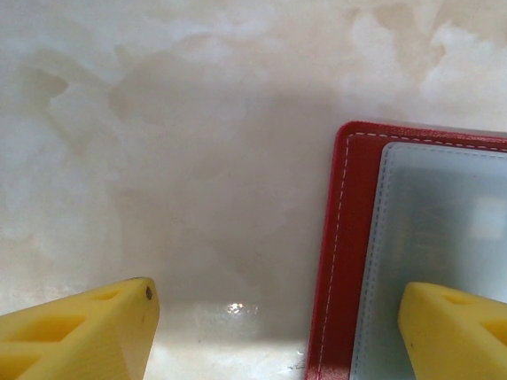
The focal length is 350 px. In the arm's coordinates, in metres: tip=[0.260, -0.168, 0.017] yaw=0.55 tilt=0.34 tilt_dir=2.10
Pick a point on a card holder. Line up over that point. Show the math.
Card holder: pixel (341, 248)
Going straight down, the gripper lands at: (280, 284)
Gap right in the picture: about 0.017 m
Gap up in the picture: about 0.013 m
Picture right, in the arm's axes = (cos(yaw), sin(yaw)) = (cos(0.55), sin(0.55)) = (0.853, 0.523)
Picture up, in the arm's axes = (-sin(yaw), cos(yaw)) = (-0.523, 0.853)
Move = gap right * picture right + gap up * picture up = 0.017 * (0.853, 0.523) + 0.013 * (-0.523, 0.853) = (0.008, 0.020) m
New position = tip + move = (0.260, -0.168) + (0.008, 0.020) = (0.268, -0.148) m
Length of the move = sqrt(0.008^2 + 0.020^2) = 0.022 m
Lined up before the move (within 0.02 m)? 0.022 >= 0.02, so no
